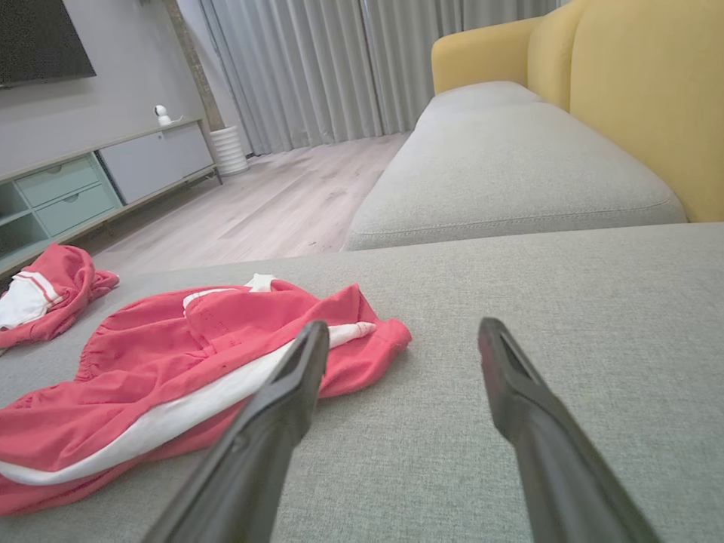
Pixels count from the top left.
Of the surface at (58, 140) and the surface at (289, 402), the one in front from the camera's view is the surface at (289, 402).
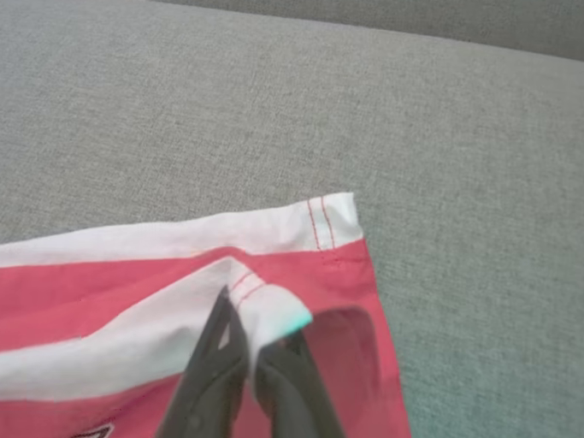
Of the surface at (482, 316) and the surface at (22, 60), the one in front from the camera's view is the surface at (482, 316).
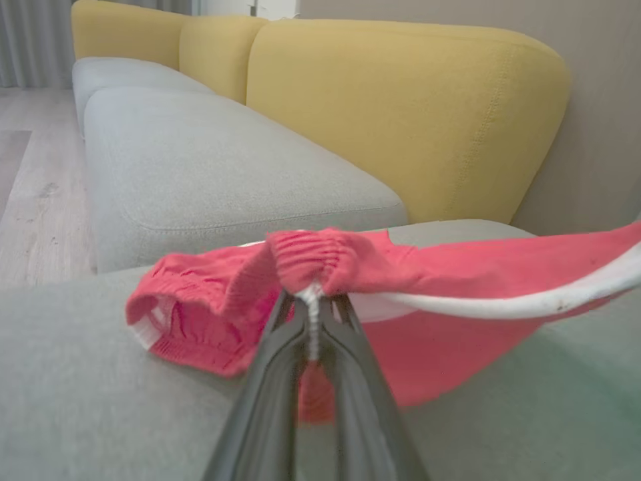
Of the surface at (260, 69) and the surface at (360, 356), the one in front from the camera's view is the surface at (360, 356).
